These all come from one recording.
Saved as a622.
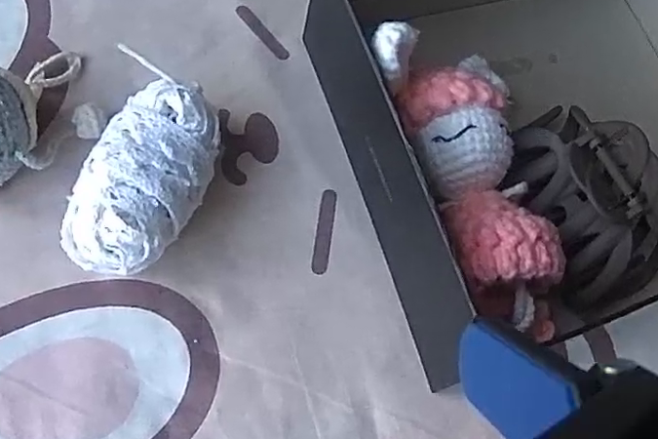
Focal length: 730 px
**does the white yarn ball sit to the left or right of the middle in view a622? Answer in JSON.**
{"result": "left"}

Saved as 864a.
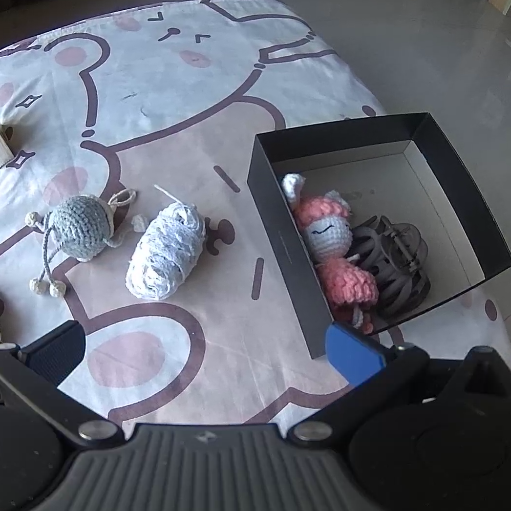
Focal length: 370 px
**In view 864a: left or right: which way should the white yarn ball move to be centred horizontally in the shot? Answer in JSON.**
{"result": "right"}

